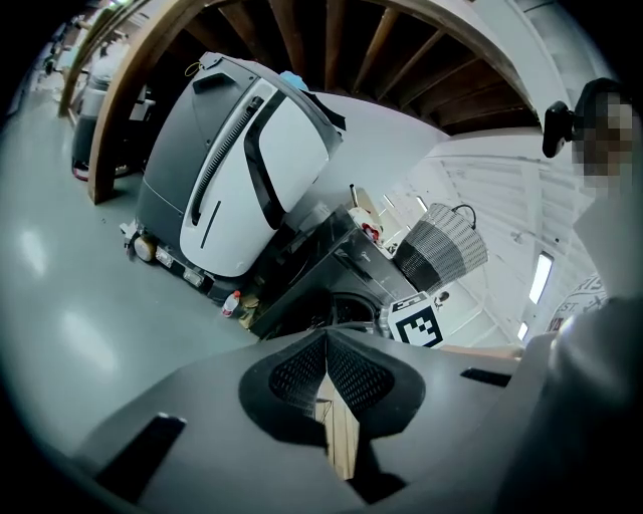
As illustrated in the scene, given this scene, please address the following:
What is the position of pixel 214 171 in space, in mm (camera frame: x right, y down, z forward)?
(-368, -286, 412)

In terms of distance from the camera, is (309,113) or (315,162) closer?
(309,113)

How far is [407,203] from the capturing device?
3.944 m

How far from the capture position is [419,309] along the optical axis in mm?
161

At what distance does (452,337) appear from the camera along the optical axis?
3767mm

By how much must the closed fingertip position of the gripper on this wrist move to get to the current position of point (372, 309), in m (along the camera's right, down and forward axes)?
(0.219, 0.199, 0.547)

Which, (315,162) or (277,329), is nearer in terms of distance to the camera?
(315,162)

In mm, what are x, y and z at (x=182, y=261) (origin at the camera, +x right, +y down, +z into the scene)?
(-714, 34, 609)

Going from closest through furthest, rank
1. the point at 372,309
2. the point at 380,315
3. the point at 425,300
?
the point at 425,300, the point at 380,315, the point at 372,309

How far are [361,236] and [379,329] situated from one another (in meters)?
0.368

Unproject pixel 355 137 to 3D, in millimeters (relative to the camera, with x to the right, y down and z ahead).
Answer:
(357, -1308, 1412)

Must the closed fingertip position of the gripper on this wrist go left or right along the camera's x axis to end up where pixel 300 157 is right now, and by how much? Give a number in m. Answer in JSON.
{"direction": "left", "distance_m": 0.085}

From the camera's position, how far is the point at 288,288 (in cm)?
64.5

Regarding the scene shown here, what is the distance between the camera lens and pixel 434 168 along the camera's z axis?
2.204 m

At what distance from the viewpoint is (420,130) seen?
1324mm

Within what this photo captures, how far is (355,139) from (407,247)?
1418 millimetres

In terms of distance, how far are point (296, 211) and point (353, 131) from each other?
1.142 metres

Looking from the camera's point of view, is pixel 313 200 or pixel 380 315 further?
pixel 313 200

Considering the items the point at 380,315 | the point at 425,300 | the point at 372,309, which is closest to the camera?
the point at 425,300

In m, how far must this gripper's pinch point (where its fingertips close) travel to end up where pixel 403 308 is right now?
0.112

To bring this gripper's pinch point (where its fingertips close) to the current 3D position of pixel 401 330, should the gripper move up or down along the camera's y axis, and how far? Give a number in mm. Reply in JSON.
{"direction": "down", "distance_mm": 38}

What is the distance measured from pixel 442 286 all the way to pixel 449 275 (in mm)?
84

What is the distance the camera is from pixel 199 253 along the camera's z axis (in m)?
0.561

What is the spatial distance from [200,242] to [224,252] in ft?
0.368

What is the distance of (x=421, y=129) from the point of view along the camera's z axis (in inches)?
51.79

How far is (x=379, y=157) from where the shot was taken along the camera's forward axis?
154.5 centimetres

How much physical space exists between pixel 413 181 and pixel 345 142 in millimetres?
2748
